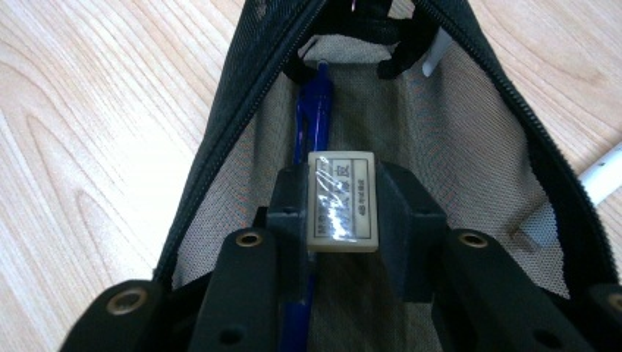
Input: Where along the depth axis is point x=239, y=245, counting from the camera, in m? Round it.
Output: 0.07 m.
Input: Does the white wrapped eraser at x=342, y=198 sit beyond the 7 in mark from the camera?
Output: No.
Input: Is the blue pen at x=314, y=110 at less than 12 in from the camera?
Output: Yes.
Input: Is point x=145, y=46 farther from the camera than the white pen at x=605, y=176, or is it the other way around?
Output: Point x=145, y=46.
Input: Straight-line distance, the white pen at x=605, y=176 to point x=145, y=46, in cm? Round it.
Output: 22 cm.
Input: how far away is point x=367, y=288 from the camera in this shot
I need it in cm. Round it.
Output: 13 cm.
